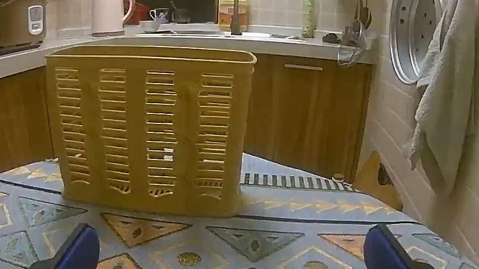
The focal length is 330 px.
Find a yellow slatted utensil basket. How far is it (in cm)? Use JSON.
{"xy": [148, 127], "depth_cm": 26.9}
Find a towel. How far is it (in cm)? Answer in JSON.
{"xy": [446, 108], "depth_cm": 46.8}
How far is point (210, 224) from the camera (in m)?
0.293
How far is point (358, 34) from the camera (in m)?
1.094
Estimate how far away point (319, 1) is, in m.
1.562
